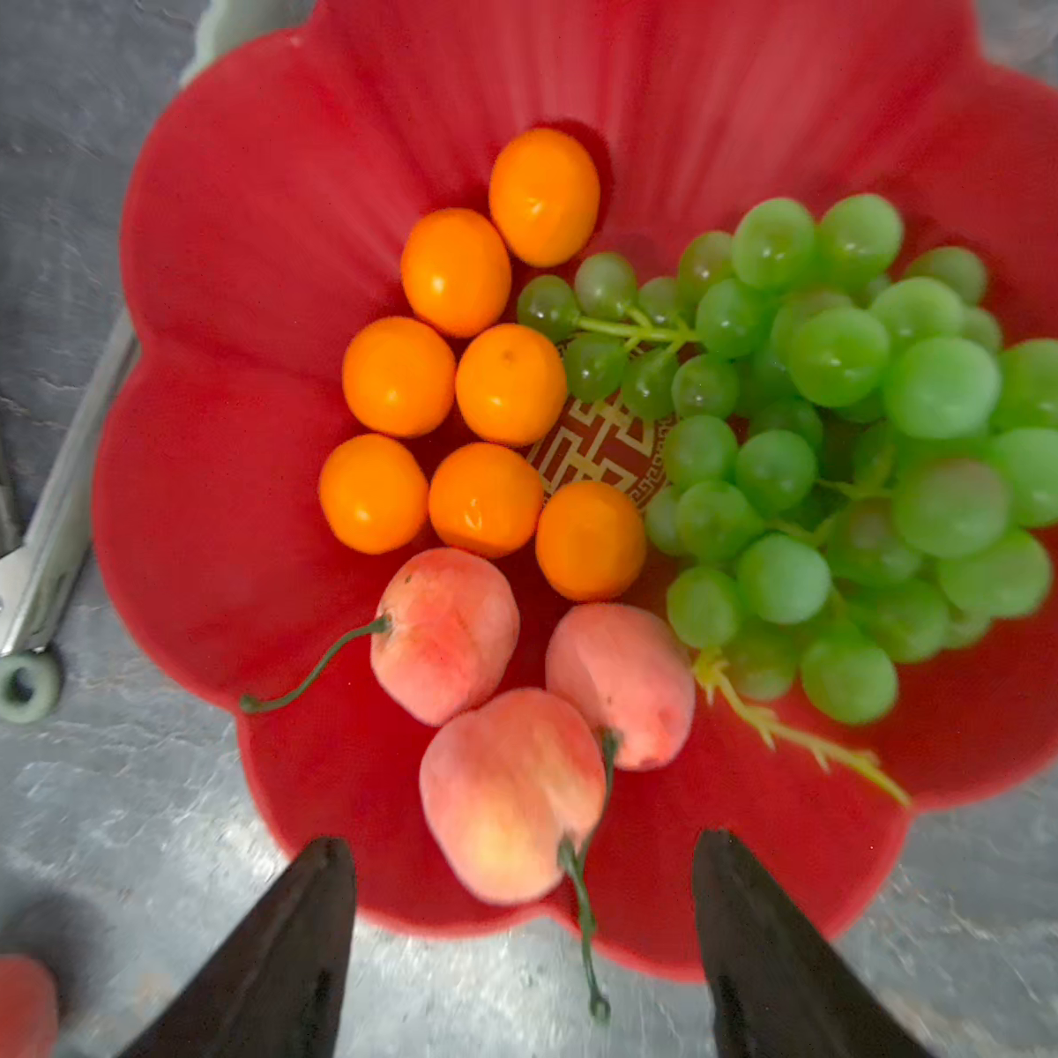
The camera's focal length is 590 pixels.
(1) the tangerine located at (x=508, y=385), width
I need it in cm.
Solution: Around 3.1 centimetres across.
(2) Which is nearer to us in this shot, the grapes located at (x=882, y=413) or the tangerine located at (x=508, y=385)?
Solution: That's the grapes.
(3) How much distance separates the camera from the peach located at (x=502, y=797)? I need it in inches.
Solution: Around 5.0 inches.
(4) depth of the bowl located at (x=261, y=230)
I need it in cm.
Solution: The bowl located at (x=261, y=230) sits about 16.6 centimetres away.
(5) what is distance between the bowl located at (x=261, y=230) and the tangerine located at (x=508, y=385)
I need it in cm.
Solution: Somewhere around 8.0 centimetres.
